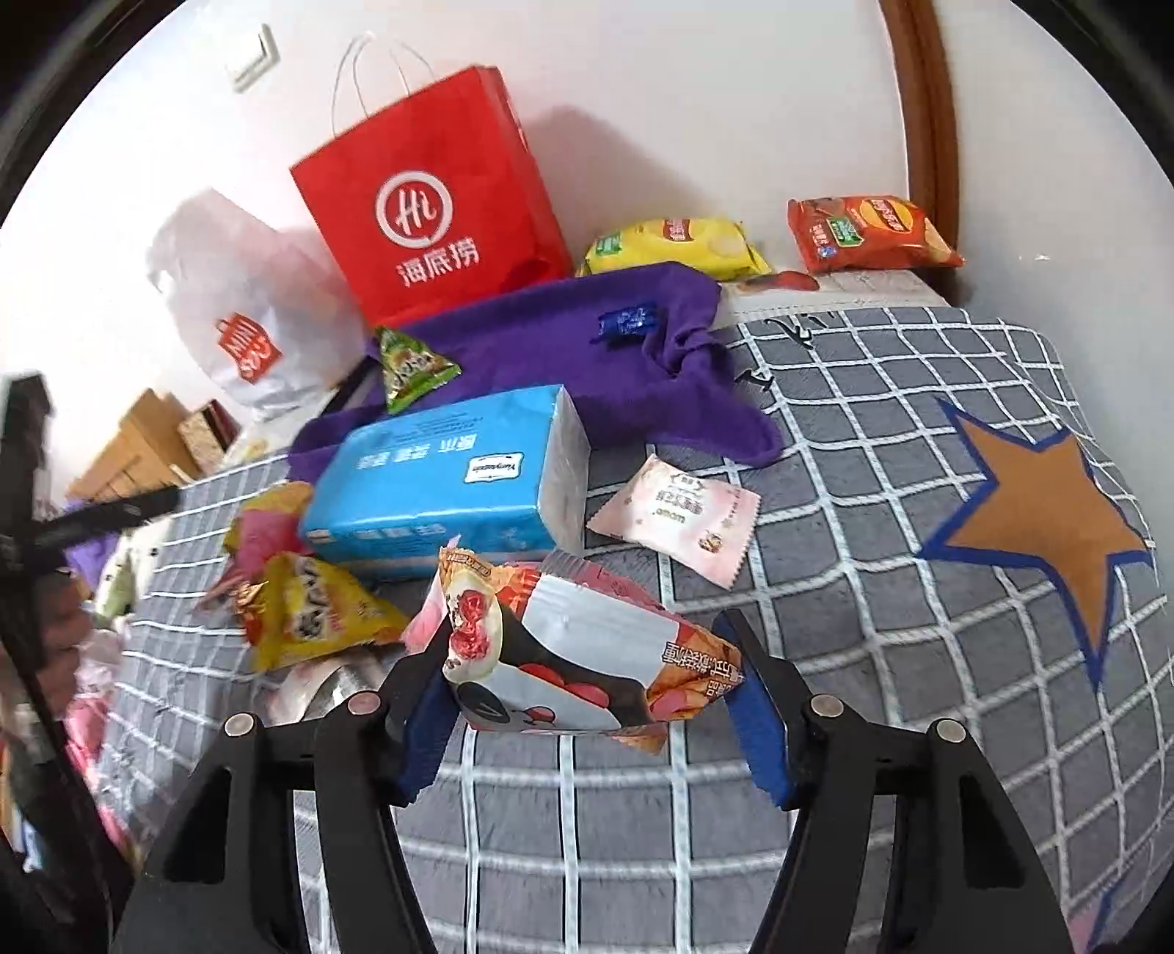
Query: To slip past the yellow packet near (316, 610) without contact, should the gripper travel along the right or left part of the frame?
a: left b: right
Result: b
Query: Suppose the picture is shown in a mirror. Does the yellow packet near (316, 610) then appear on the right?
a: no b: yes
Result: b
Query: Suppose a coordinate system puts the blue tissue pack at a higher x than the pale pink sachet near (676, 514). Toward which image side, left or right, does x increase?
a: right b: left
Result: b
Query: If a flash went off at the camera, which object would its light reach last, the green packet near (412, 368) or the yellow packet near (316, 610)?
a: the green packet b: the yellow packet
Result: a
